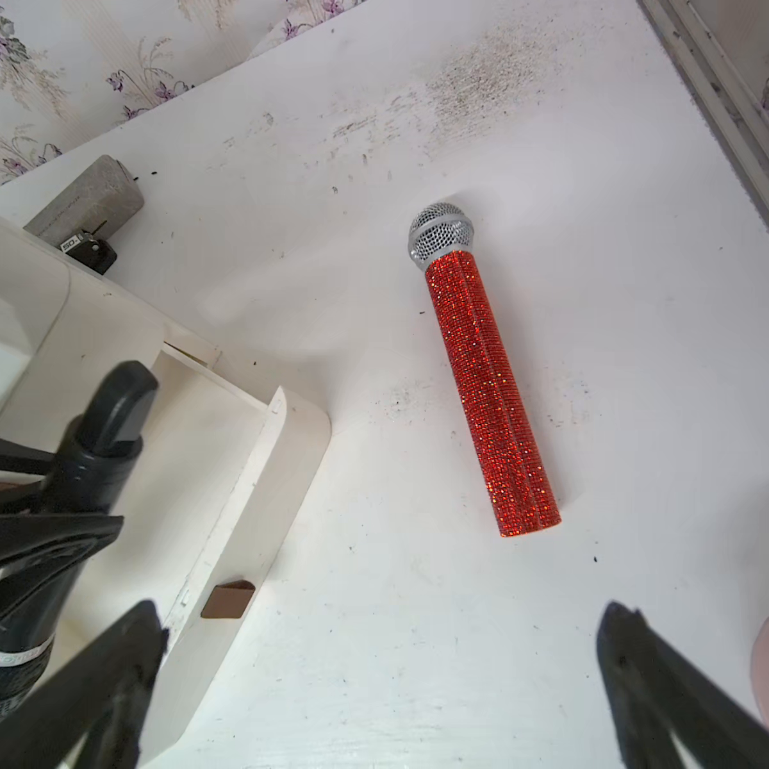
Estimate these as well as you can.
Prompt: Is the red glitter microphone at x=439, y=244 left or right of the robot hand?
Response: The answer is right.

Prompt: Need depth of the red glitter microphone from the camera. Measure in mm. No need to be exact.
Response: The red glitter microphone sits about 316 millimeters away.

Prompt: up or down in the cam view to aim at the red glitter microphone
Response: Head up to aim at the red glitter microphone.

